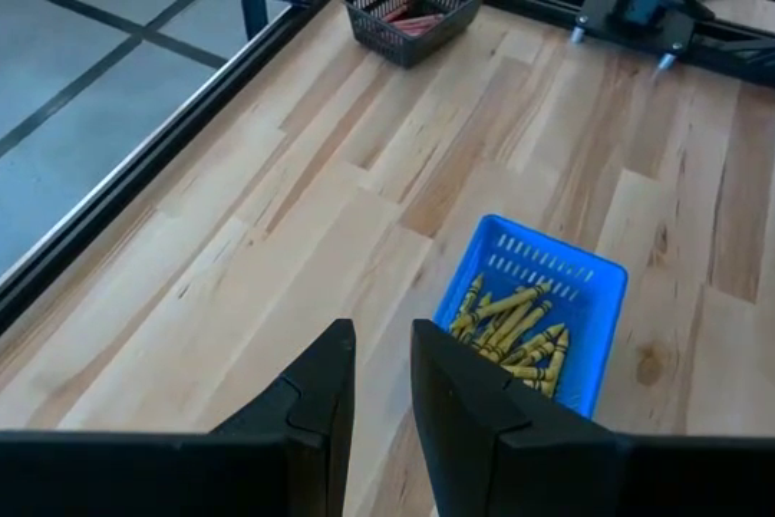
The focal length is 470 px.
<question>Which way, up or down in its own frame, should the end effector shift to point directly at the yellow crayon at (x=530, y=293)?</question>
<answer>down</answer>
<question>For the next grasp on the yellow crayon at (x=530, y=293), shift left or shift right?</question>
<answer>right</answer>
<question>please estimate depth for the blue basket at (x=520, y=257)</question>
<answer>around 38.2 cm</answer>
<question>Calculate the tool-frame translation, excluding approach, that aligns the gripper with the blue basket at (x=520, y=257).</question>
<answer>right by 13.5 cm / down by 7.1 cm</answer>
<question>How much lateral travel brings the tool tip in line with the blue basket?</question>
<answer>right by 13.5 cm</answer>
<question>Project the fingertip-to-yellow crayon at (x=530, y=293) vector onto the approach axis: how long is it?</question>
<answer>around 25.6 cm</answer>
